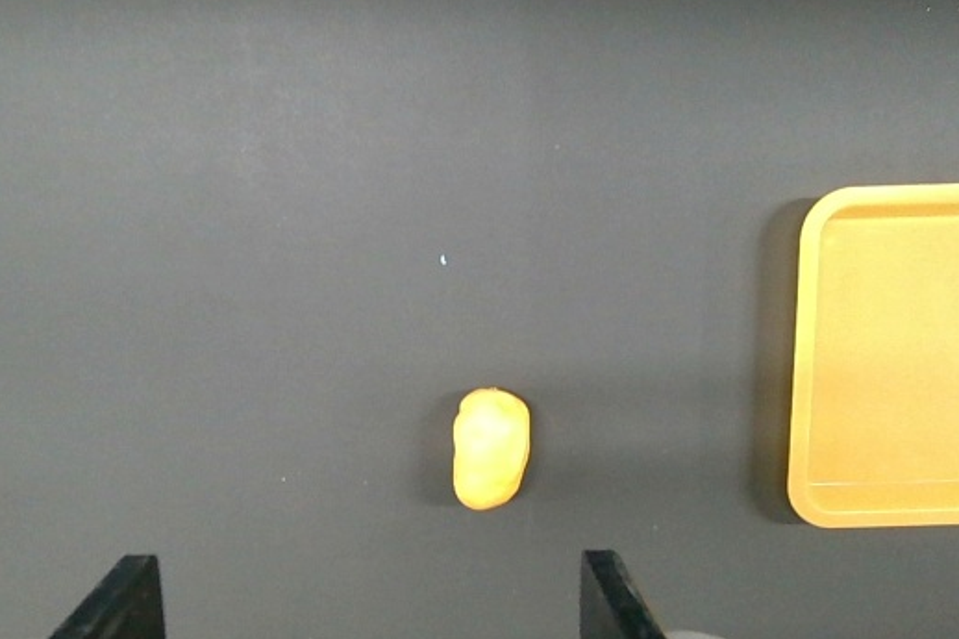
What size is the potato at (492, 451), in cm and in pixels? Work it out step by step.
Physical span ≈ 9.1 cm
Edges: (492, 388), (492, 508)
Span in the image = 508 − 388 = 120 px
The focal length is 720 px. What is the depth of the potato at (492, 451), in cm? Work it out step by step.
Depth = focal length × physical span / span in the image = 720 × 9.1 / 120 = 54.6 cm
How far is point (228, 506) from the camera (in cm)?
59.0
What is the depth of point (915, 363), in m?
0.558
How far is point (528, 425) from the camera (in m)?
0.546
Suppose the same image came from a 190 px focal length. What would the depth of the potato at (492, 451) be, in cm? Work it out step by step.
Depth = focal length × physical span / span in the image = 190 × 9.1 / 120 = 14.4 cm
